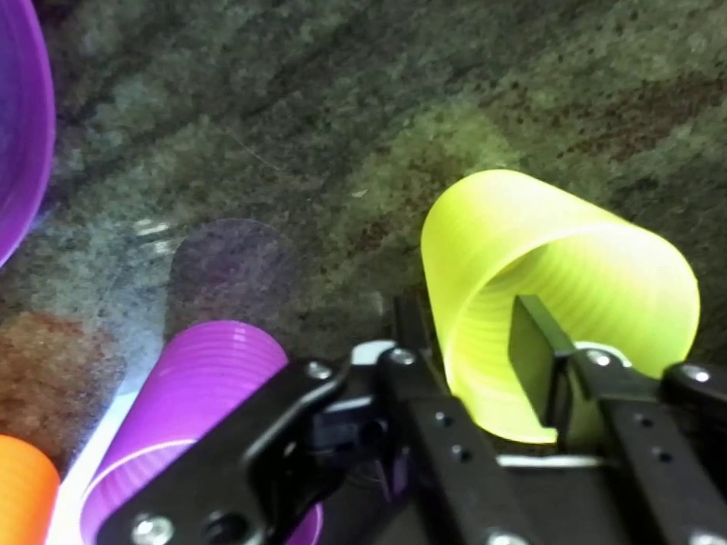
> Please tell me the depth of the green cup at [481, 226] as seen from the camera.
Approx. 17.9 centimetres
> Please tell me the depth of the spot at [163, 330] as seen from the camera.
Approx. 24.4 centimetres
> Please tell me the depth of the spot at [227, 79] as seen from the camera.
Approx. 20.0 centimetres
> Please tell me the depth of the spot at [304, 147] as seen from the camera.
Approx. 21.5 centimetres
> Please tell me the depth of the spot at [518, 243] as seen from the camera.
Approx. 15.7 centimetres
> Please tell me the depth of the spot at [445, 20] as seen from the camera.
Approx. 20.0 centimetres
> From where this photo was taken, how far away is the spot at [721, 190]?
Approx. 24.7 centimetres
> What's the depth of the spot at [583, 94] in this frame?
Approx. 21.9 centimetres
